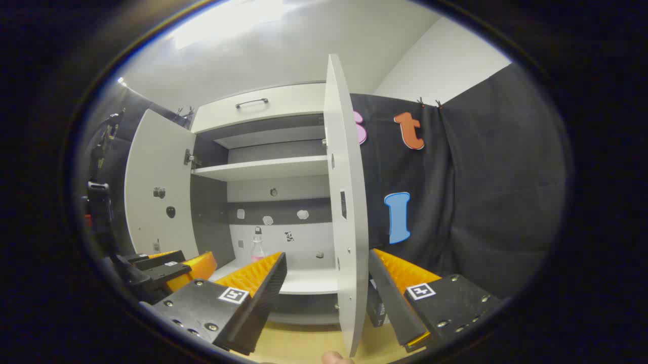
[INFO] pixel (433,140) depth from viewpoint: 80.4 cm
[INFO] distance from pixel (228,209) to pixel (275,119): 53.3 cm
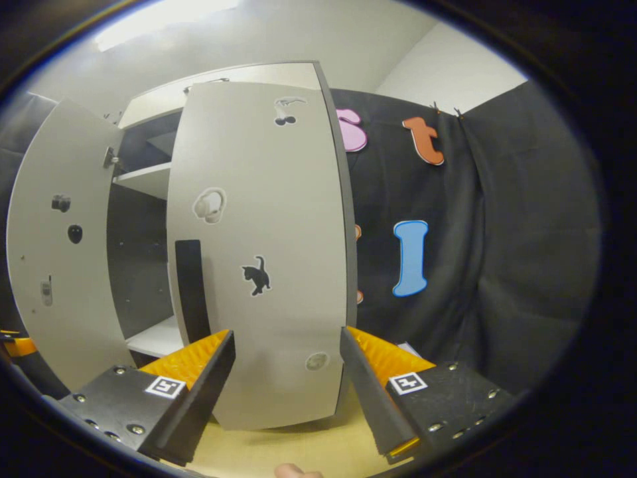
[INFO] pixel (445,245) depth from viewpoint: 76.2 cm
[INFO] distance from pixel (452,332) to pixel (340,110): 120.9 cm
